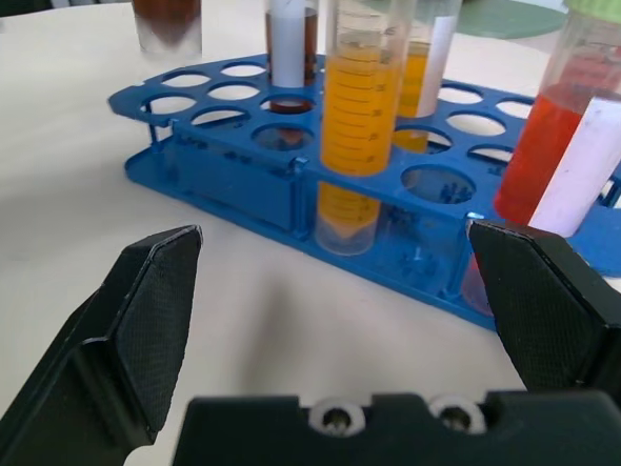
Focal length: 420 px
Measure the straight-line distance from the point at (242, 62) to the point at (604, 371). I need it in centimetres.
Roughly 26.3 cm in a straight line.

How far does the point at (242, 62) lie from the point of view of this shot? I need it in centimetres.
That's 27.2 cm.

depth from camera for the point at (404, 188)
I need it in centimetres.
It's about 16.1 cm away.

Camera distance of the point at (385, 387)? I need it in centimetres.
The depth is 14.2 cm.

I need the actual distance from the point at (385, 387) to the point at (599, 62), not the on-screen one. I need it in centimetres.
About 11.2 cm.

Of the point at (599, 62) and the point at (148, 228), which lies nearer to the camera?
The point at (599, 62) is closer.

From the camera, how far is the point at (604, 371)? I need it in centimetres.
Approximately 6.3 cm.

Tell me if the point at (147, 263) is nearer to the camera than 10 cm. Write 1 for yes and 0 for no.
1

